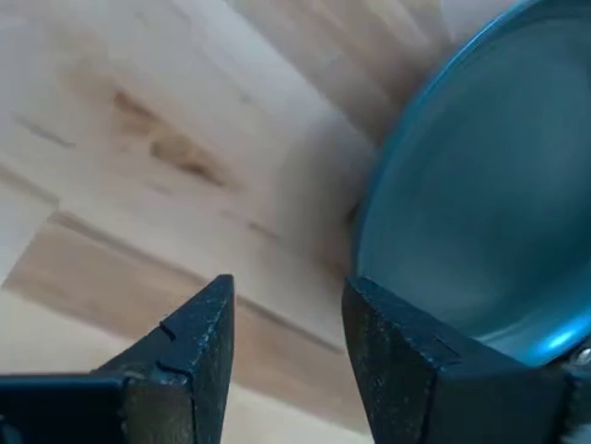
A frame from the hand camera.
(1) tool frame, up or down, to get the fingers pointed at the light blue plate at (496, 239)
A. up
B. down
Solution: B. down
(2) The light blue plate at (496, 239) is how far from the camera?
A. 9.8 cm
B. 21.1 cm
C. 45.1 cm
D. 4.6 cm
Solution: B. 21.1 cm
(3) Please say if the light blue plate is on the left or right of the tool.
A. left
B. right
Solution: B. right
